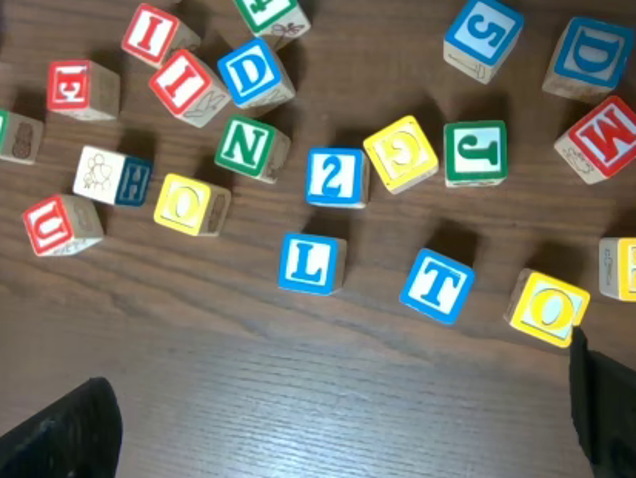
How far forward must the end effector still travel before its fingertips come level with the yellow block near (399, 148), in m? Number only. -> 0.183
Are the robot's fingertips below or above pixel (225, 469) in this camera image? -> above
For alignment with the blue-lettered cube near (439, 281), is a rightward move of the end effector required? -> yes
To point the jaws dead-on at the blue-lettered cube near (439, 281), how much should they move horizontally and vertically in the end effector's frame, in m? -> 0.054 right, then 0.060 down
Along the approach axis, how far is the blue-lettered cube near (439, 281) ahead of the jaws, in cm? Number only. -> 14.9
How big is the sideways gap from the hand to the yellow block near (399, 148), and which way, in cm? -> 3.5 right
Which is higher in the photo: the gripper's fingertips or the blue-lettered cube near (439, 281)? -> the blue-lettered cube near (439, 281)
